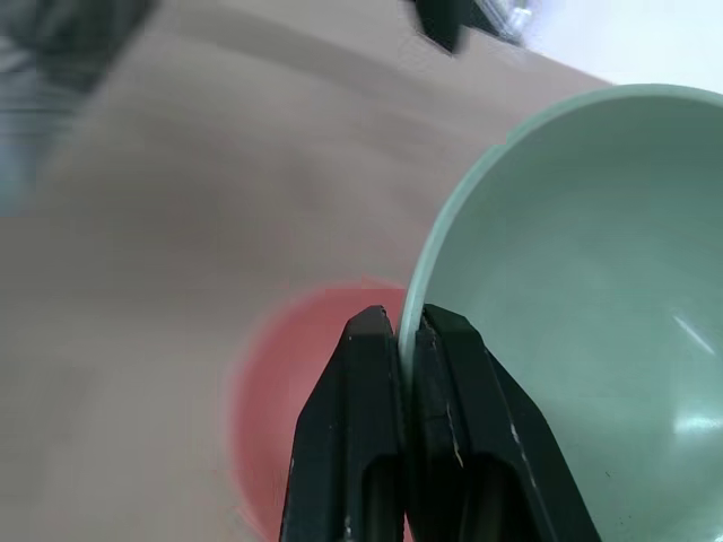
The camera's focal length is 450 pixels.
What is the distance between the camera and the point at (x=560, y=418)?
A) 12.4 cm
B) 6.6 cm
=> A
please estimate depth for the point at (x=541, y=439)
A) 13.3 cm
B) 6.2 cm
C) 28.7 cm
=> B
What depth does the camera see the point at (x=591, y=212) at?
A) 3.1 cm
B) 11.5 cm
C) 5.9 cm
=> B
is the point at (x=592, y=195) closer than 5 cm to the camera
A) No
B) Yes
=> A
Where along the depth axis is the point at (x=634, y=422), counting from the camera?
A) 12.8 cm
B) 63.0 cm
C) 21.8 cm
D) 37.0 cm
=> A
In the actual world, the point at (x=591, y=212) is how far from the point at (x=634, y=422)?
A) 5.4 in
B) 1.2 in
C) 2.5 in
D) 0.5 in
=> C
